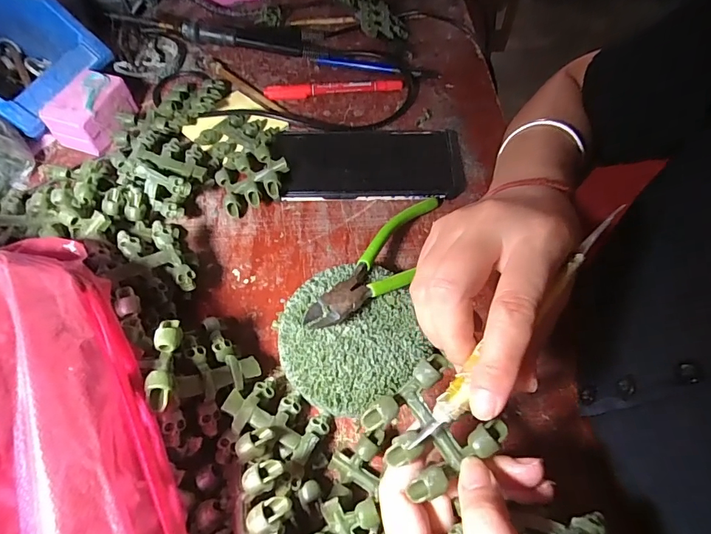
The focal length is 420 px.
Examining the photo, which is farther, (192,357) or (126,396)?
(192,357)

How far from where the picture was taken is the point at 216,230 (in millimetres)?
351

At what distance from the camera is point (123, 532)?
161 mm

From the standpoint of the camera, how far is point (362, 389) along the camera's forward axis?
10.36 inches

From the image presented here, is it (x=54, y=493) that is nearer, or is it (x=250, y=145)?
(x=54, y=493)

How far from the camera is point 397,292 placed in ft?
0.972

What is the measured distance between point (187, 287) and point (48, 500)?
154mm

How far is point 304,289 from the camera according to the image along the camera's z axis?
300mm

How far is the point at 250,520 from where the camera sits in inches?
7.88

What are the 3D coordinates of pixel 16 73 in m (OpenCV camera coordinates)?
(-0.343, -0.195, 0.424)

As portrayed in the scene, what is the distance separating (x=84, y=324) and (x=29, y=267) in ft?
0.133

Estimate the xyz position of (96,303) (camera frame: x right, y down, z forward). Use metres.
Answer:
(-0.136, 0.019, 0.220)

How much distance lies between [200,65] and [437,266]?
0.390 m

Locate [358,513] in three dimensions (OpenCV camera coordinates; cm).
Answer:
(0.1, 13.2, 22.6)

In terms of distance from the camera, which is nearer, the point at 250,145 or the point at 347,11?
the point at 250,145

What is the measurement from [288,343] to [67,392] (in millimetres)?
129

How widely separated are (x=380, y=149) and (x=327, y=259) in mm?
116

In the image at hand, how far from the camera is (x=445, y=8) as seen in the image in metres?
0.514

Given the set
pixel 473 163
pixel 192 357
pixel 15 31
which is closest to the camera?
pixel 192 357

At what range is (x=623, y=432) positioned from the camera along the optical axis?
23.3 cm

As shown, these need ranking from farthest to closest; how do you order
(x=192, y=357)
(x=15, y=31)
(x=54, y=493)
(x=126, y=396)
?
(x=15, y=31)
(x=192, y=357)
(x=126, y=396)
(x=54, y=493)

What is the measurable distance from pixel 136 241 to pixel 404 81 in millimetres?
308

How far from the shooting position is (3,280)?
201 mm
